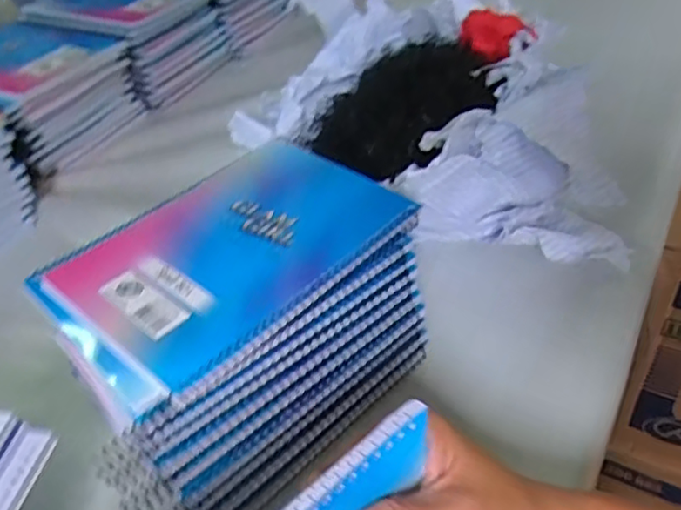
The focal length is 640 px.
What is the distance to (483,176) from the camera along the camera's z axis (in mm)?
493

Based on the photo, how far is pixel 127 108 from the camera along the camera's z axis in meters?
0.77

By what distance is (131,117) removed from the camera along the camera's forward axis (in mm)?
785

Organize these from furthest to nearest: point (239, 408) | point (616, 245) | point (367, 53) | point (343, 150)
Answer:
point (367, 53), point (343, 150), point (616, 245), point (239, 408)

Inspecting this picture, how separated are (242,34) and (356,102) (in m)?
0.36

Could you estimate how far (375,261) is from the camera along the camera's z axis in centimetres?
39.0

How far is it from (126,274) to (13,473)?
126mm

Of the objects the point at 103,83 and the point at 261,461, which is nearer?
the point at 261,461

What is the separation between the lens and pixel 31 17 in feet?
2.64

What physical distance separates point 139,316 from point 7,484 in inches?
4.10

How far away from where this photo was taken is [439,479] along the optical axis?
0.870 ft

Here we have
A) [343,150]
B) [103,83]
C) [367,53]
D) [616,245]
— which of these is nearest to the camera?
[616,245]

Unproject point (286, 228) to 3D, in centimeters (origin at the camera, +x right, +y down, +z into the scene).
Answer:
(-3.4, -1.7, 40.8)

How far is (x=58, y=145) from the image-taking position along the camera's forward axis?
0.70 metres

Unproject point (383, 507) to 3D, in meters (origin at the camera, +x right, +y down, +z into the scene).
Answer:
(0.017, 0.098, 0.246)

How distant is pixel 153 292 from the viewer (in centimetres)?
37.3

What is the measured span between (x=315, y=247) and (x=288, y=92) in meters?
0.30

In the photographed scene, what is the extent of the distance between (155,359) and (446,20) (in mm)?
462

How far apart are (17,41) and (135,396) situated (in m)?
0.64

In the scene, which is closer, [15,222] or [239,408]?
[239,408]

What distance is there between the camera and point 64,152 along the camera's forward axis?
2.321ft

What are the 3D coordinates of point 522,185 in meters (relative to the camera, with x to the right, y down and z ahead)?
(0.141, -0.054, 0.496)

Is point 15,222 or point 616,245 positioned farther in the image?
point 15,222
